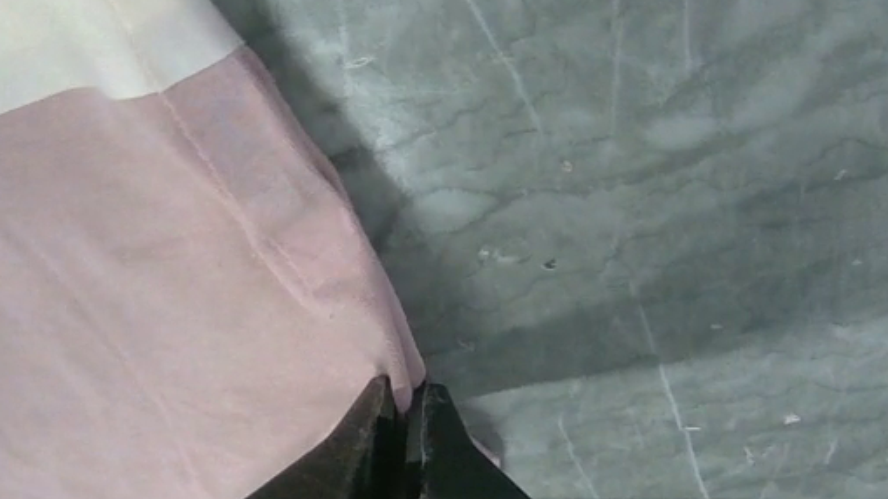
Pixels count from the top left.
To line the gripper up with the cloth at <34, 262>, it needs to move 7.6 cm left.
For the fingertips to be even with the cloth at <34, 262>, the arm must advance 2.1 cm.
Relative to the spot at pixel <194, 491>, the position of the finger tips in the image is higher.
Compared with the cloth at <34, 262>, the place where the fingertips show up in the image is lower.
